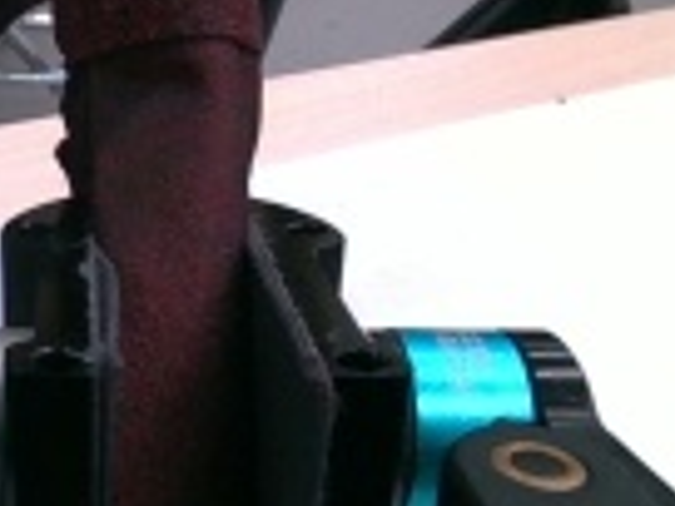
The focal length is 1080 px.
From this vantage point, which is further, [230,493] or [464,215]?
[464,215]

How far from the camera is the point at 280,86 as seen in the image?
45.5cm

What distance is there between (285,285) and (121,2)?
2.7cm

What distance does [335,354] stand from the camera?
0.271 feet

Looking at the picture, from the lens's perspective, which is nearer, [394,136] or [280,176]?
[280,176]

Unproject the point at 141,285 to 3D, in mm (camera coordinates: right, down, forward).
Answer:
(-16, 3, 89)

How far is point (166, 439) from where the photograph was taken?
8.9 cm

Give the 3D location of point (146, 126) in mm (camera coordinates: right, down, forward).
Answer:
(-15, -10, 82)

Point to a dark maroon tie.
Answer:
(166,220)

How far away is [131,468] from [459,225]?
0.30 metres

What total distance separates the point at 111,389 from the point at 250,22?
0.03m

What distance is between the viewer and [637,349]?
36.7 cm

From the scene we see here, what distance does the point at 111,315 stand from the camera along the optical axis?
87 millimetres

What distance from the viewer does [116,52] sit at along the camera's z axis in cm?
8.1

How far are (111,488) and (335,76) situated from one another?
0.40 m

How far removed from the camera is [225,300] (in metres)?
0.09

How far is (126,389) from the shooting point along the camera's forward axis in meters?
0.09

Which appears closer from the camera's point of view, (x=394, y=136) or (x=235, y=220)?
(x=235, y=220)
